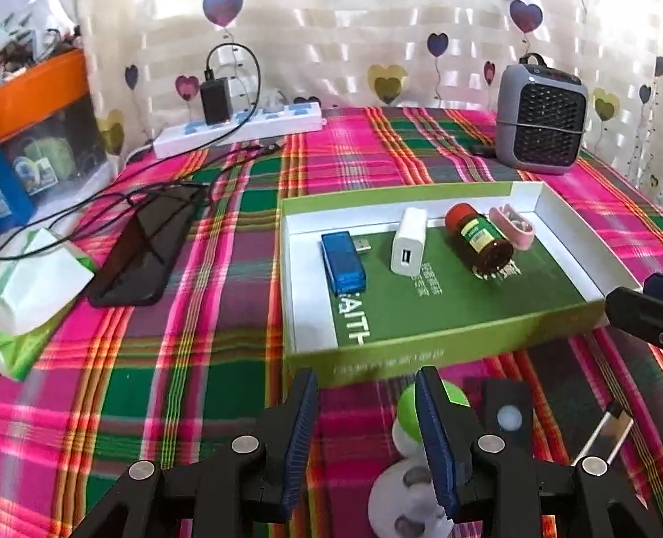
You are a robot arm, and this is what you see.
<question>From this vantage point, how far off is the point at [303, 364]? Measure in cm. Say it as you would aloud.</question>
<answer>Sixteen centimetres</answer>
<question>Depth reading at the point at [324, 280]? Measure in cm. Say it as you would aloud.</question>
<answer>Twenty-four centimetres</answer>
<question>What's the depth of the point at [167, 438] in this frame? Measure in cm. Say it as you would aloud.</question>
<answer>Sixteen centimetres</answer>
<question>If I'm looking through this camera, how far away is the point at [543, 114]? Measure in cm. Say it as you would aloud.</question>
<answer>Thirty-one centimetres</answer>
